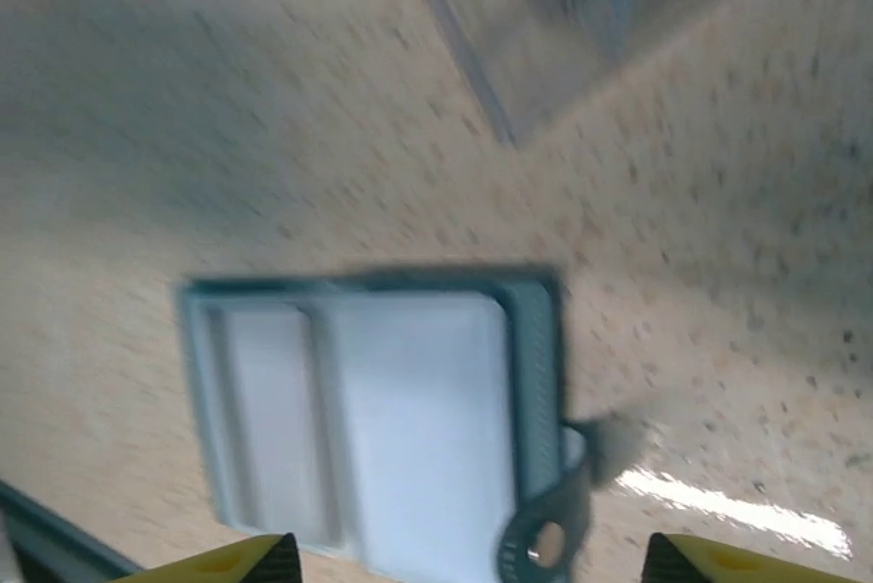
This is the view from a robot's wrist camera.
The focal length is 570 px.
<question>Work out how far the card holder at [380, 423] is from the camera's viewpoint.</question>
<answer>~175 millimeters.</answer>
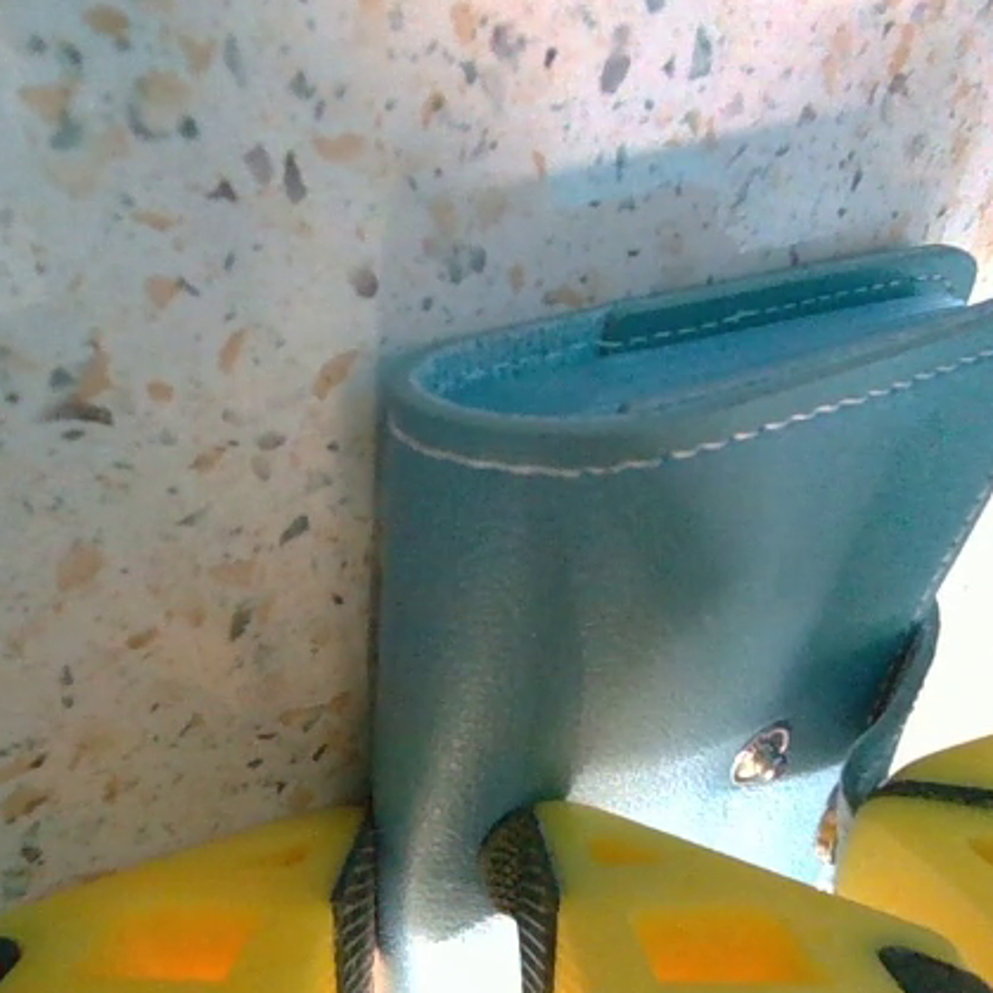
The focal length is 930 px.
<question>Work out how far the wallet at [676, 517] is from the camera's viewpoint.</question>
<answer>~69 millimeters.</answer>
